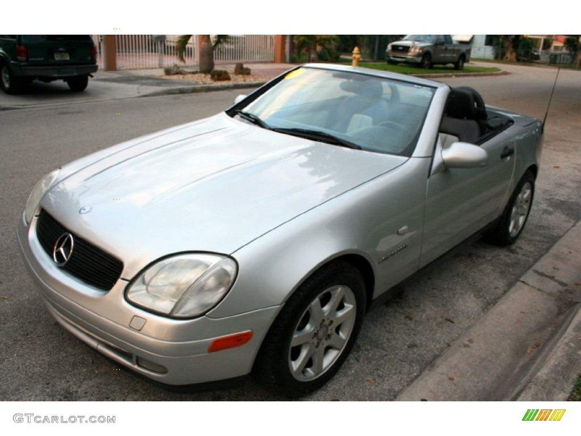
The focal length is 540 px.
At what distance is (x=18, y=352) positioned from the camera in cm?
280

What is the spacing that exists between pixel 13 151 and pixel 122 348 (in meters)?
5.47

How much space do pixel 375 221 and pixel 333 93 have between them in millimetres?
1347

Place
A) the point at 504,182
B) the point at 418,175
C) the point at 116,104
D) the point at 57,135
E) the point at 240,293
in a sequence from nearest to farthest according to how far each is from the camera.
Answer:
the point at 240,293 → the point at 418,175 → the point at 504,182 → the point at 57,135 → the point at 116,104

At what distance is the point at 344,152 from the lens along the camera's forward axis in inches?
124

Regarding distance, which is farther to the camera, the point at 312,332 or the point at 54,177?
the point at 54,177

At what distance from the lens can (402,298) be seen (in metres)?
3.72

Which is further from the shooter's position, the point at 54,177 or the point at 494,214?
the point at 494,214

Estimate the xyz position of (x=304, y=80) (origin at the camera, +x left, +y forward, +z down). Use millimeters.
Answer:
(-104, 4016, -1032)

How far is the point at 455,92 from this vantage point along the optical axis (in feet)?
14.0

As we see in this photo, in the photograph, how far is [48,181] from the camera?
3098mm

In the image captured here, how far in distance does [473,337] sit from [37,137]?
663 centimetres

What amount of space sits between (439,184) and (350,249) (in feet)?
3.15

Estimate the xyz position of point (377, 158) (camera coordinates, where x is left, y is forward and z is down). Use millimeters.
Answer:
(-500, 3092, -346)

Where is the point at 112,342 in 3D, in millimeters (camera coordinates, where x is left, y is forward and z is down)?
(747, 2248, 520)

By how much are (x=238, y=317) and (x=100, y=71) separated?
15.9 m

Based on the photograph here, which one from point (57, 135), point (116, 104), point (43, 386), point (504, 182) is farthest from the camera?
point (116, 104)

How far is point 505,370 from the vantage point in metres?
3.07

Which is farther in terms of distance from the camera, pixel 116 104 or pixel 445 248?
pixel 116 104

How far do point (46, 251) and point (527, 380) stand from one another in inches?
100

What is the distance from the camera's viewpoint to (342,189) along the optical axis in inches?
106

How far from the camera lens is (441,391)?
9.21 feet

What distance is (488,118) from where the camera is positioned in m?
4.65
